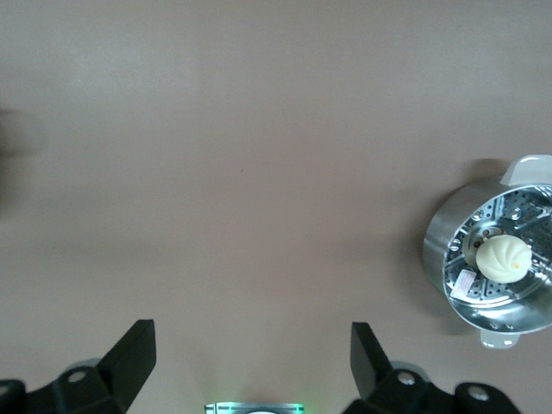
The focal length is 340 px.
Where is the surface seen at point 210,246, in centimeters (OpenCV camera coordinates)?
(-11.5, 6.4, 56.5)

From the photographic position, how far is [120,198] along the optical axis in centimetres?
54.4

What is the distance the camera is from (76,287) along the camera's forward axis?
0.59m

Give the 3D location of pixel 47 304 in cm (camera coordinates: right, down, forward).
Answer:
(-41.9, 17.6, 60.1)

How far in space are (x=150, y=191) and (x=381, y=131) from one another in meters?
0.38

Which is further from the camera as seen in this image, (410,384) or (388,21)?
(388,21)

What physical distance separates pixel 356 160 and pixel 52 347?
655 mm

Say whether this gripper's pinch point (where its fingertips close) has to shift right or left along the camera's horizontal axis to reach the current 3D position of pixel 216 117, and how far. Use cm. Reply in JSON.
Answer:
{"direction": "left", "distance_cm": 8.4}

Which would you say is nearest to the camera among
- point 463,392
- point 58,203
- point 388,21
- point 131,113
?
point 463,392

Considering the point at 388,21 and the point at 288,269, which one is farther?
the point at 288,269

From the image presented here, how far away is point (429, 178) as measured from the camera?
0.53m

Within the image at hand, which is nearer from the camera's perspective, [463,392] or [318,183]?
[463,392]

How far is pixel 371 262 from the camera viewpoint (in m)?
0.57

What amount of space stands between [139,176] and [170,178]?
0.05 metres

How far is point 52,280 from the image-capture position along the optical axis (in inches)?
23.12

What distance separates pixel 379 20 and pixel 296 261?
38.8cm

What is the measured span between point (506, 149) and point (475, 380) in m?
0.44

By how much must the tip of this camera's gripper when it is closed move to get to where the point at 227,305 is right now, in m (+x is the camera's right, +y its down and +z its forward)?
(-0.080, 0.115, 0.433)

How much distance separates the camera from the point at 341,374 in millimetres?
635

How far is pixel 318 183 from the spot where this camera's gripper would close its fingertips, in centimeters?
38.9

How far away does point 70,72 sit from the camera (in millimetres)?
492

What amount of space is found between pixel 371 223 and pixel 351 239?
4.1cm

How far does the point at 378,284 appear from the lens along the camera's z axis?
0.58m

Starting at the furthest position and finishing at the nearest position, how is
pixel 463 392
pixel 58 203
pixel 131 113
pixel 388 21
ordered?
pixel 58 203, pixel 131 113, pixel 388 21, pixel 463 392

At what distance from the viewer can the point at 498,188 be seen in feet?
1.54

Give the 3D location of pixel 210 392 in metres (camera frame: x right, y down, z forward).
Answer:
(-0.134, 0.363, 0.651)

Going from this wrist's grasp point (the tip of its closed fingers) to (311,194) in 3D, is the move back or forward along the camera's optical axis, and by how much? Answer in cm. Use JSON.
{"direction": "forward", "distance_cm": 37.4}
